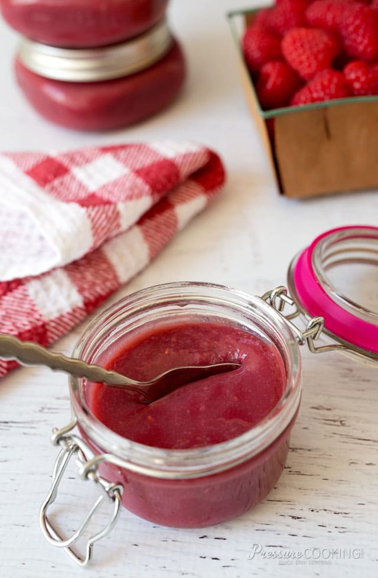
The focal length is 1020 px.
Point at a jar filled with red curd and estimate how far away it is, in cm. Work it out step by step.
Position in the image: (198, 418)
Opposite edges: (191, 283), (191, 526)
Size in the image = 526 − 283 = 243 px
True size ≈ 7.8 cm
Distance from the camera = focal length × true size / size in the image = 1020 × 7.8 / 243 = 32.7 cm
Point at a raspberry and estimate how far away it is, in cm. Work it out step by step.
Position in the image: (322, 88)
Opposite edges: (291, 100), (345, 80)
Size in the image = √((345 − 291)² + (100 − 80)²) = 58 px
True size ≈ 2.5 cm
Distance from the camera = focal length × true size / size in the image = 1020 × 2.5 / 58 = 44.0 cm
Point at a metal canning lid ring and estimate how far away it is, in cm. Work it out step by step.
Position in the image: (97, 58)
Opposite edges: (25, 65), (169, 48)
Size in the image = √((169 − 25)² + (65 − 48)²) = 145 px
True size ≈ 7.2 cm
Distance from the camera = focal length × true size / size in the image = 1020 × 7.2 / 145 = 50.6 cm
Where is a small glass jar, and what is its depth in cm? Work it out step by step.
Position in the image: (196, 467)
Opposite edges: (180, 283), (201, 526)
Size in the image = √((201 − 180)² + (526 − 283)²) = 244 px
True size ≈ 7.7 cm
Distance from the camera = focal length × true size / size in the image = 1020 × 7.7 / 244 = 32.2 cm
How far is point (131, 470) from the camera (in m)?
0.312
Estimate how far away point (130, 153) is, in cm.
46.4
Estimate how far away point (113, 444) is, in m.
0.312
